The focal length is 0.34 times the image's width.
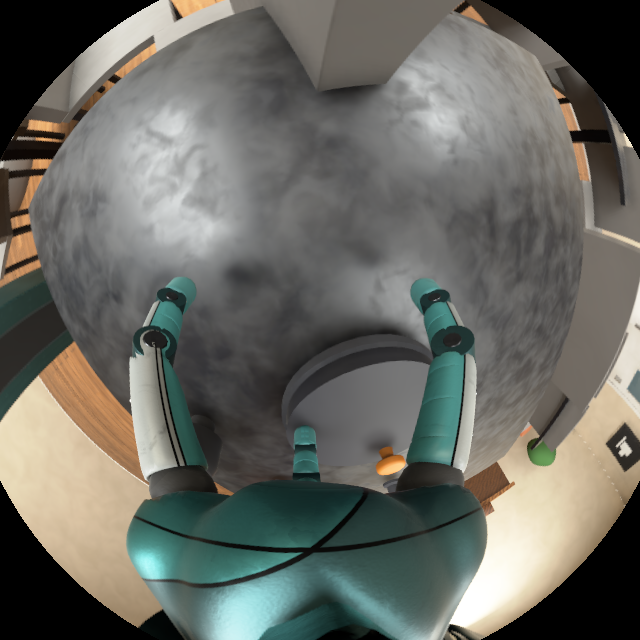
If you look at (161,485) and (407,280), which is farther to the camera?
(407,280)

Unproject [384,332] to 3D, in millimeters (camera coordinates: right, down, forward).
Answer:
(59, 11, 191)

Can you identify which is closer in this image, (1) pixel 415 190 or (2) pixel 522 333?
(1) pixel 415 190

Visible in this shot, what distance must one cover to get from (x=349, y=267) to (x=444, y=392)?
124 millimetres

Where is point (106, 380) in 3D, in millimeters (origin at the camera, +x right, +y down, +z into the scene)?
(-303, 86, 190)

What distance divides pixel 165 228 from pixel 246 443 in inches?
10.74

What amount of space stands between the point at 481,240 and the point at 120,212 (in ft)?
1.098

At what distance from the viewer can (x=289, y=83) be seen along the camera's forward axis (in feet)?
0.294

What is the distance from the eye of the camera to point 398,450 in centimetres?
22.1

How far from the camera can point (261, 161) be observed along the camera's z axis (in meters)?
0.120

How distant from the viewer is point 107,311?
0.151m

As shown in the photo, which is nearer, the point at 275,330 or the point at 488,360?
the point at 275,330

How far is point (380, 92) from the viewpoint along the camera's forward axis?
0.096 metres

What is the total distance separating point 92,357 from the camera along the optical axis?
6.77 inches

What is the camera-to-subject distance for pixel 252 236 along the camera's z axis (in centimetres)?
14.4

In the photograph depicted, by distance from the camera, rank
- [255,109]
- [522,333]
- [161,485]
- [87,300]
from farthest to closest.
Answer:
[522,333]
[87,300]
[255,109]
[161,485]

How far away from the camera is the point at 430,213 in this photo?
0.146m

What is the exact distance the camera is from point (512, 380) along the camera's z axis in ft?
0.881

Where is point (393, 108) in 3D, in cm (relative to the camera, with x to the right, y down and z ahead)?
(5.8, -16.6, 10.4)

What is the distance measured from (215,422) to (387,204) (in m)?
0.296

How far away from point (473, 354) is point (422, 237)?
0.123m

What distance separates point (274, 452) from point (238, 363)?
0.168 meters

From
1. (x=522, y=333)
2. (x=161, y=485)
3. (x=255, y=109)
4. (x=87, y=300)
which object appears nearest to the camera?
(x=161, y=485)
